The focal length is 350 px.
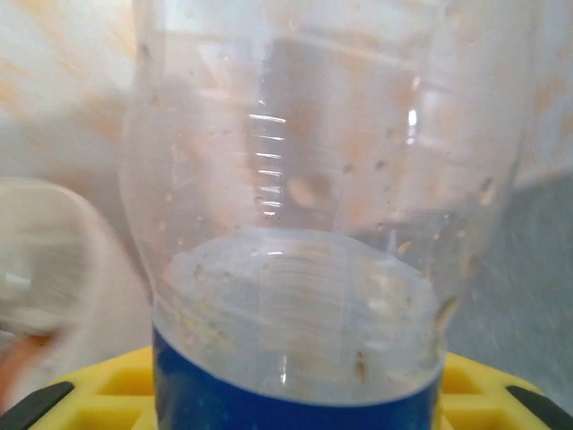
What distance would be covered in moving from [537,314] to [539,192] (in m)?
0.24

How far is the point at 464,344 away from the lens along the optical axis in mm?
427

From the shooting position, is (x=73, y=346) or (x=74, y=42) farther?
(x=74, y=42)

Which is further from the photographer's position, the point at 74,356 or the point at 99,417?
the point at 74,356

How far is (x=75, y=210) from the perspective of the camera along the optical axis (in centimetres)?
26.7

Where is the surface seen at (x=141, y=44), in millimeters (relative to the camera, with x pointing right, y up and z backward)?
(-136, 166, -338)

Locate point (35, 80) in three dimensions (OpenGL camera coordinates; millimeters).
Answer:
(-237, 130, -335)

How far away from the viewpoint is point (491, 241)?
52.5 centimetres

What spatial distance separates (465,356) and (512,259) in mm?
174

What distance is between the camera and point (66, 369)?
0.16 m

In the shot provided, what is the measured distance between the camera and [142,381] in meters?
0.07

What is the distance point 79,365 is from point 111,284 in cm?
4.5

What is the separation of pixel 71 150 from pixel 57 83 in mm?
75

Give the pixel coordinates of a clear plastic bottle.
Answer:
(295, 224)

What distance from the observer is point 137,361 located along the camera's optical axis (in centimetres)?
7.6

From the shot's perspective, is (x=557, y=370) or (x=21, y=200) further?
(x=557, y=370)

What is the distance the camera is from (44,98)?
0.35 meters

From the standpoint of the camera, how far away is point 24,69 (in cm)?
32.7
